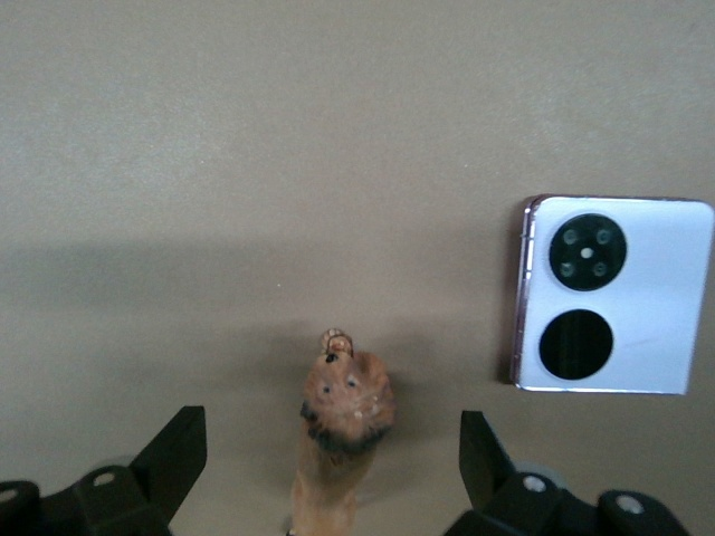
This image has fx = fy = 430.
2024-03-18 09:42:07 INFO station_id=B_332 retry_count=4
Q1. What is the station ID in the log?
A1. B_332

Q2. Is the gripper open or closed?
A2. It's open.

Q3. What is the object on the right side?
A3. A foldable-style phone

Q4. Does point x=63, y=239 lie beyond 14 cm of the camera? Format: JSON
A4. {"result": true}

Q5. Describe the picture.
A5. A small brown animal figurine, resembling a lion, stands between two black gripper fingers on a plain beige-grey surface, with a pale phone with two black circles to the right.

